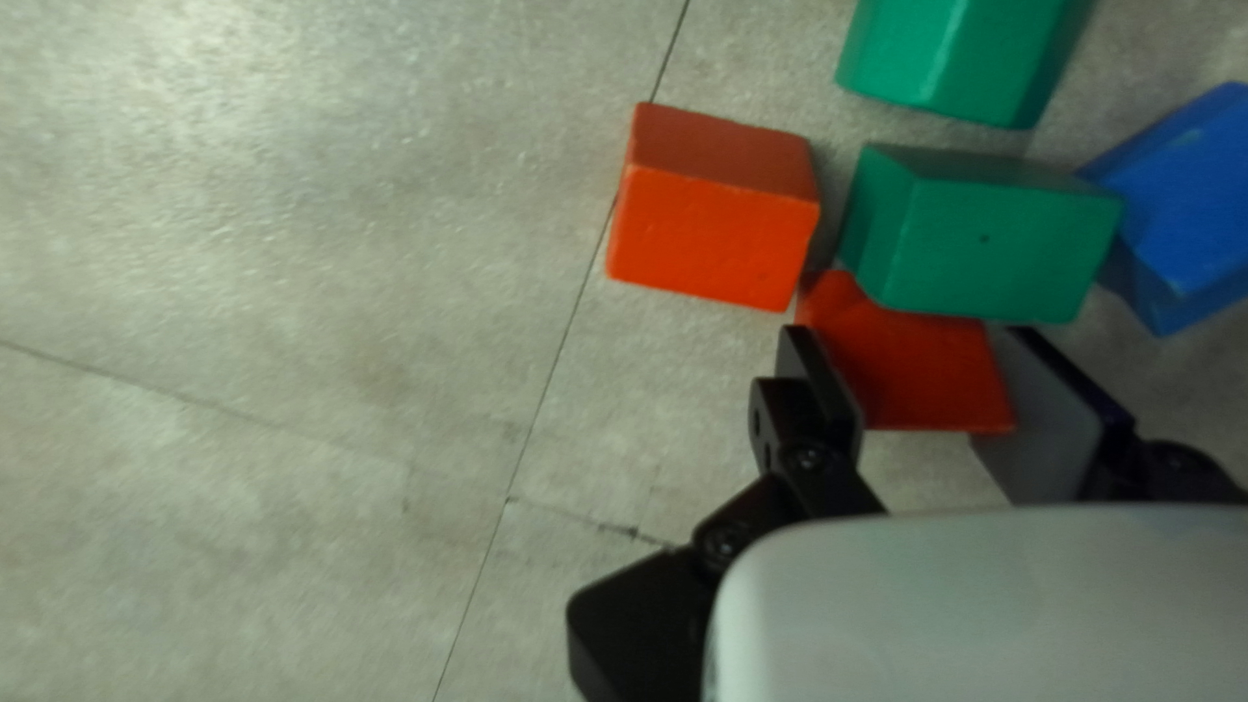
Camera-to-blue block at (1190,207) range, in cm? Round it. -> 13 cm.
In the real world, how wide is the orange block at (708,241), in cm? Round it. -> It's about 4 cm across.
Depth of the red block at (929,383) from the viewer, in cm? Round it. -> I'd say 15 cm.
